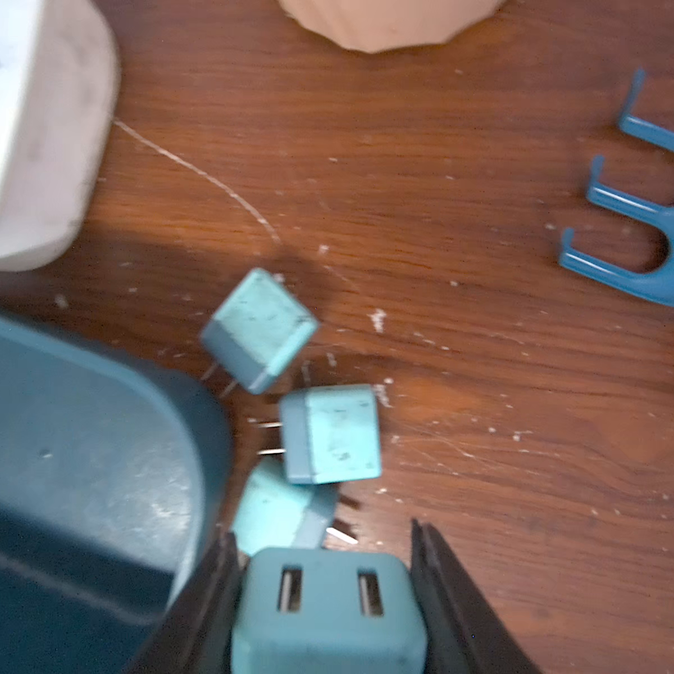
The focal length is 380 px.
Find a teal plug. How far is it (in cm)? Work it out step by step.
Pixel: (328, 611)
Edge pixels: (237, 611), (420, 611)
Apparent span = 420 - 237 = 183 px
Physical span ≈ 3.5 cm
Distance from the camera = focal length * physical span / apparent span = 380 * 3.5 / 183 = 7.3 cm
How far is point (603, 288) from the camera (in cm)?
18.4
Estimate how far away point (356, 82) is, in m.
0.195
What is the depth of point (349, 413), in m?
0.178
